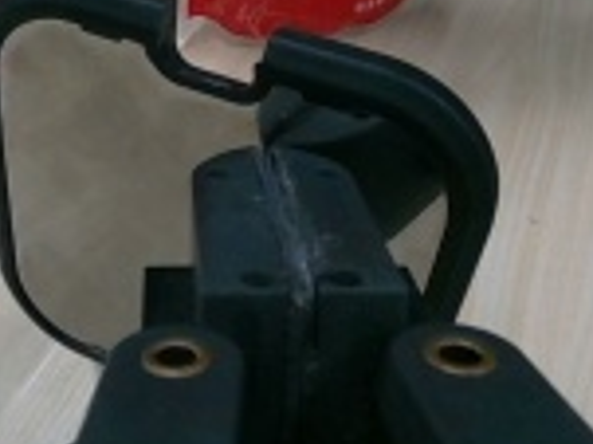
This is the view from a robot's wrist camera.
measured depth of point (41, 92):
13 centimeters
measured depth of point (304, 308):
8 centimeters
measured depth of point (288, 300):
8 centimeters
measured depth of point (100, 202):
15 centimeters
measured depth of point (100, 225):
15 centimeters
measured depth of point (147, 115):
13 centimeters
